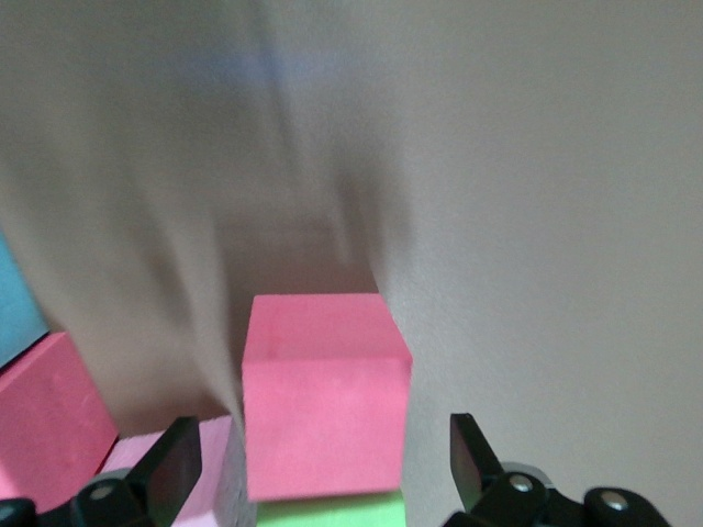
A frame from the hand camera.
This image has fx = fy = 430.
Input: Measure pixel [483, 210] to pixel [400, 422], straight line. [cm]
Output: 10.4cm
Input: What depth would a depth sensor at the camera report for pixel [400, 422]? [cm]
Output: 15.8cm
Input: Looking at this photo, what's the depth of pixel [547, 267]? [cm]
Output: 21.4cm
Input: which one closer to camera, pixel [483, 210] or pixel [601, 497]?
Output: pixel [601, 497]
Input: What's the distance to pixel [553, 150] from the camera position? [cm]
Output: 19.6cm
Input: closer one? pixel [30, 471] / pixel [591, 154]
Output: pixel [30, 471]
